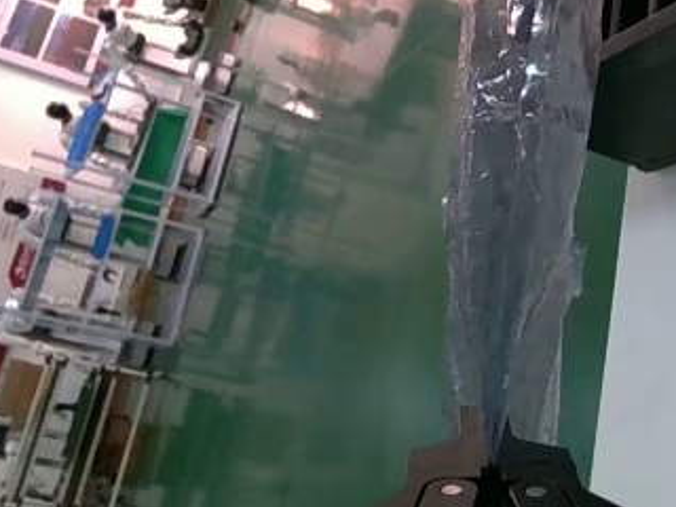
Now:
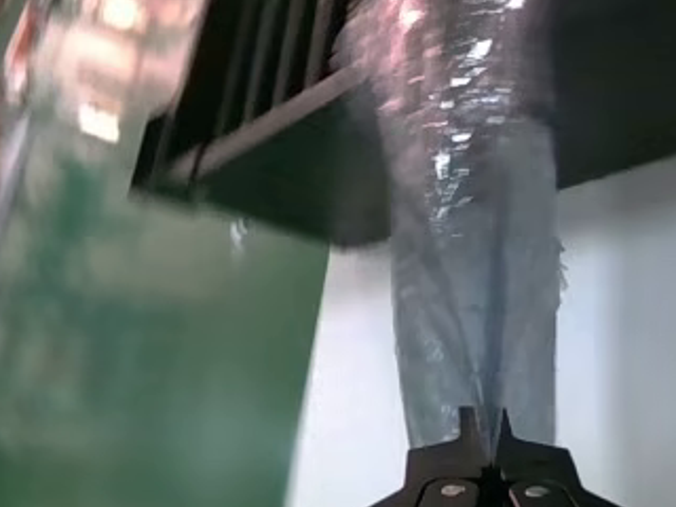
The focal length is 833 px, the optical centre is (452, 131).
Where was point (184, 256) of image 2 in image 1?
[384, 226]
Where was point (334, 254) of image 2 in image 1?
[633, 178]
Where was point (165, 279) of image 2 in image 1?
[366, 247]
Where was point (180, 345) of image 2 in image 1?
[382, 308]
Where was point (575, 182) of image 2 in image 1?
out of view
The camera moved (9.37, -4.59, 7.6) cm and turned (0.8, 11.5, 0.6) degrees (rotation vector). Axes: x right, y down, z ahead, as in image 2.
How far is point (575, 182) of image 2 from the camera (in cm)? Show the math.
Match in image 1: out of view, so can't triangulate
Estimated depth ≈ 44.7 cm
